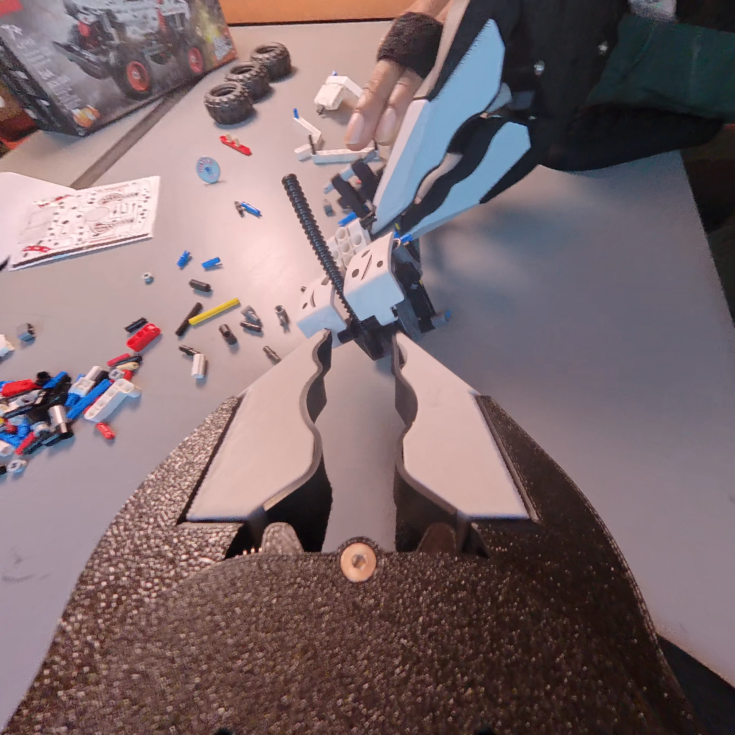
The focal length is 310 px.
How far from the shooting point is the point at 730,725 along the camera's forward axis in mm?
105

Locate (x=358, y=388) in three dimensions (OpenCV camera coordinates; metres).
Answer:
(-0.006, 0.014, 0.199)

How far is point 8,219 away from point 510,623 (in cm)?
52.0

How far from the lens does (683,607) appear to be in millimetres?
133

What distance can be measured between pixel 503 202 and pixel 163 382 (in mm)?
308

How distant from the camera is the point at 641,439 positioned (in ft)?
0.551

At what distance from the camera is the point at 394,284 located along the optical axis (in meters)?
0.135

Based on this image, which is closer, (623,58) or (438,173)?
(438,173)

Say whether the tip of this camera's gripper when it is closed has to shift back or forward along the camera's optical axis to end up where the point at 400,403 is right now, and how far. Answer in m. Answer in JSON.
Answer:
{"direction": "back", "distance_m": 0.040}

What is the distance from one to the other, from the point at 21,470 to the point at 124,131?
43.6 cm

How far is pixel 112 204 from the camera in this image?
12.56 inches

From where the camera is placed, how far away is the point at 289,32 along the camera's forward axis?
0.510 metres

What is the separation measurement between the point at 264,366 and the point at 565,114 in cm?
23.6

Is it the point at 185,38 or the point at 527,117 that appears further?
the point at 185,38

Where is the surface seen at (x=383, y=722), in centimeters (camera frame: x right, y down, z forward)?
(0.2, 4.3, 3.7)

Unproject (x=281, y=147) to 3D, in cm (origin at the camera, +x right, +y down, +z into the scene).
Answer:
(-9.6, -24.7, 34.6)

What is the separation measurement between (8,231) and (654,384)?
56.5 centimetres

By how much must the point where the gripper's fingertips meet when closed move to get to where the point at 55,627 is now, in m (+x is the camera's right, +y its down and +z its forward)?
(-0.155, 0.143, 0.000)

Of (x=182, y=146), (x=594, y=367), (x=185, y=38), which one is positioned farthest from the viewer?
(x=185, y=38)

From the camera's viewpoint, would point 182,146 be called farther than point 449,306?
Yes

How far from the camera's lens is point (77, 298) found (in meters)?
0.263

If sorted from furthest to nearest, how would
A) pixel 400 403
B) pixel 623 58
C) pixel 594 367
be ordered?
pixel 623 58 → pixel 594 367 → pixel 400 403

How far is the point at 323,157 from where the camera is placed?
1.048 feet

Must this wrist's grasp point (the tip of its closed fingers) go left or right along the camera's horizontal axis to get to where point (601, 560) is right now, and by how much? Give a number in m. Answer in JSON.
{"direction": "right", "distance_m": 0.043}

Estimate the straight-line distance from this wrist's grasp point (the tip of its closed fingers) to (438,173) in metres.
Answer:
0.122

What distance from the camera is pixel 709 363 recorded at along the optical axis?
18.4 cm

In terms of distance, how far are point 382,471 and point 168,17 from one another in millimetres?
619
